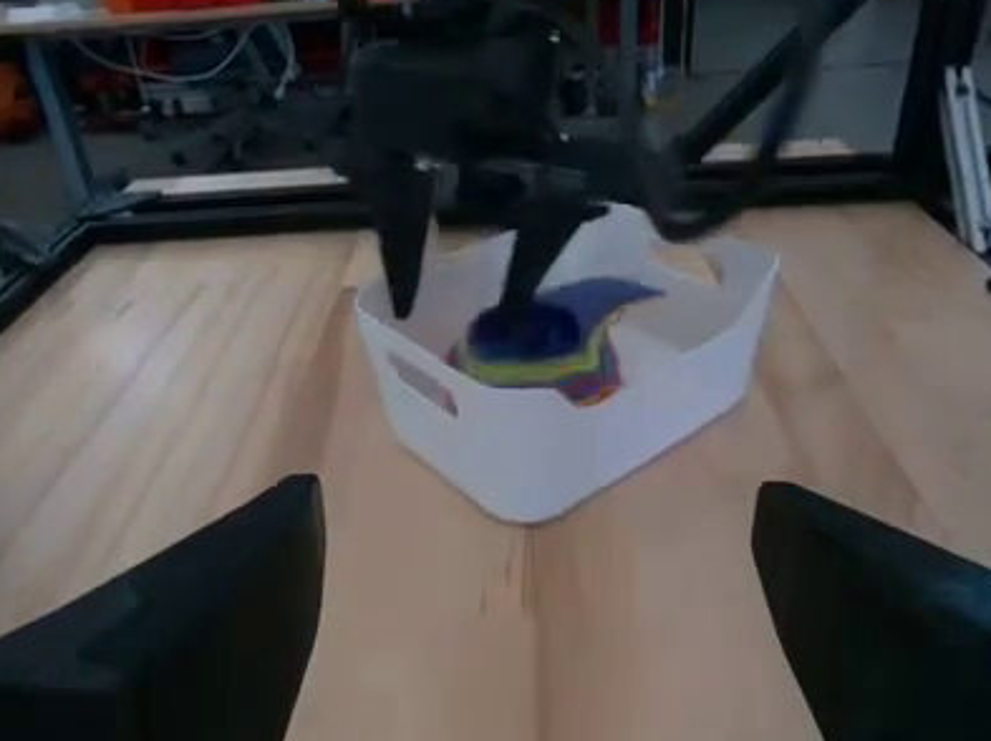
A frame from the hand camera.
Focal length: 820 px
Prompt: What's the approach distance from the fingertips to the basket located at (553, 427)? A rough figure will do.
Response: The basket located at (553, 427): 23 centimeters.

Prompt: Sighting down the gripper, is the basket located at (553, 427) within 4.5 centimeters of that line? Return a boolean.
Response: false

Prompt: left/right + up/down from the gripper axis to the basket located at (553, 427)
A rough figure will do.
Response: Move 2 centimeters to the right and 8 centimeters down.

